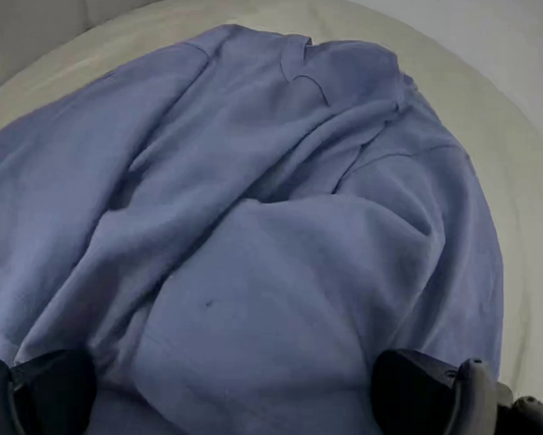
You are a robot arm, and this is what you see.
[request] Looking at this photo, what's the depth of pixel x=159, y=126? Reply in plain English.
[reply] I'd estimate 11.1 cm.
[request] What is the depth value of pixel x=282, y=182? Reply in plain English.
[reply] About 10.7 cm from the camera.
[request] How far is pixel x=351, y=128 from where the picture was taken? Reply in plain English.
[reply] Roughly 12.8 cm.
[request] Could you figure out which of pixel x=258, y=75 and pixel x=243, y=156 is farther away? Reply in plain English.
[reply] Pixel x=258, y=75, by depth.
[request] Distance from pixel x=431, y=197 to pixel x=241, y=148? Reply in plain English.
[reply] I get 9.5 cm.
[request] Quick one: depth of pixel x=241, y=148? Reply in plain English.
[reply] Depth: 10.4 cm.
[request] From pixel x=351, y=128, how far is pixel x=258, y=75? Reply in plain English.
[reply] Somewhere around 6.2 cm.
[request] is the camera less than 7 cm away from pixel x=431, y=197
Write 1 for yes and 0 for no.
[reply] 0
